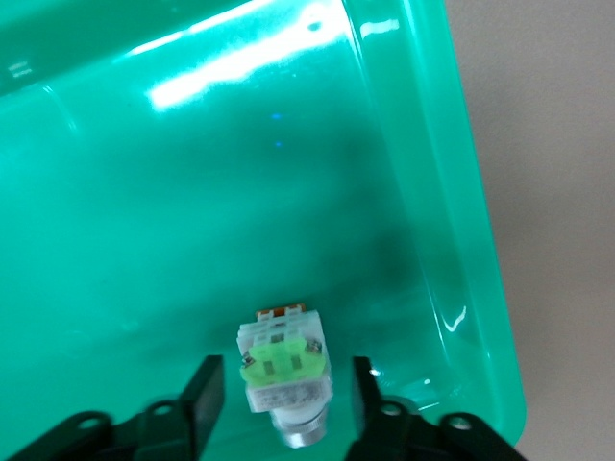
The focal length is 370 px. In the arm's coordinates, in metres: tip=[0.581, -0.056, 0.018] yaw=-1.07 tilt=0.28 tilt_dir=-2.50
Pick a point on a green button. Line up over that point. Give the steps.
Green button: at (281, 370)
Where the gripper would land: (287, 375)
Error right in the image ≈ -0.003 m
Error up in the image ≈ 0.007 m
Image right, in the arm's axes = (cos(yaw), sin(yaw)) = (cos(-1.07), sin(-1.07)) = (0.480, -0.877)
Image up, in the arm's axes = (-sin(yaw), cos(yaw)) = (0.877, 0.480)
Move = error right × image right + error up × image up = -0.003 × (0.480, -0.877) + 0.007 × (0.877, 0.480) = (0.005, 0.006) m
Target = tip + move = (0.581, -0.056) + (0.005, 0.006) = (0.586, -0.050) m
Distance to move = √(0.005² + 0.006²) = 0.008 m
Lined up before moving (within 0.02 m)? 0.008 < 0.02, so yes
